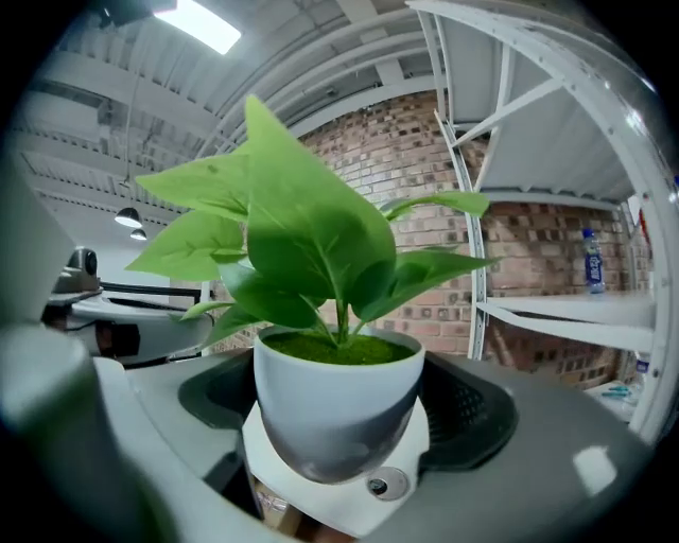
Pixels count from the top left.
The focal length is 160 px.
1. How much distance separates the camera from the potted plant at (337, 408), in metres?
0.050 m
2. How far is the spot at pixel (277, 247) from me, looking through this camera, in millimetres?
65 mm
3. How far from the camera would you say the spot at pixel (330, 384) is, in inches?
2.0 in
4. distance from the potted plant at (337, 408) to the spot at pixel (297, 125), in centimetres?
193.5 cm
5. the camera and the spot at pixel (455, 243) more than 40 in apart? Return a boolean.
false
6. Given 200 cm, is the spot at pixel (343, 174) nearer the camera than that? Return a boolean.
true
